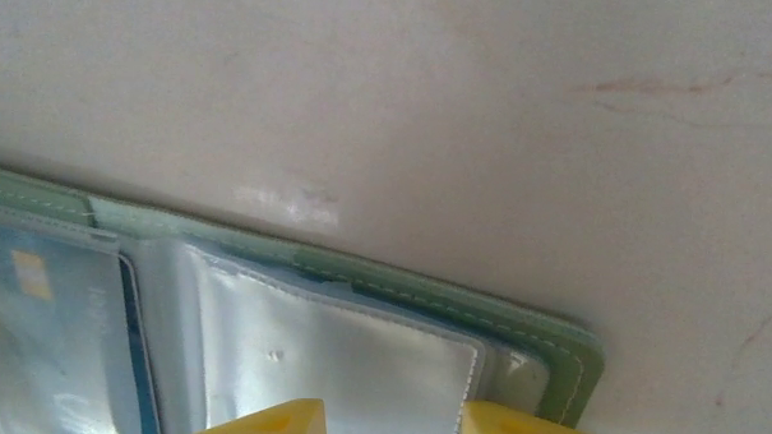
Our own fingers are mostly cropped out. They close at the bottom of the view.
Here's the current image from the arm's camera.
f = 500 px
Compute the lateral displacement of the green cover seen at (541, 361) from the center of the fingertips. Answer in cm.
Close to 2.7 centimeters right.
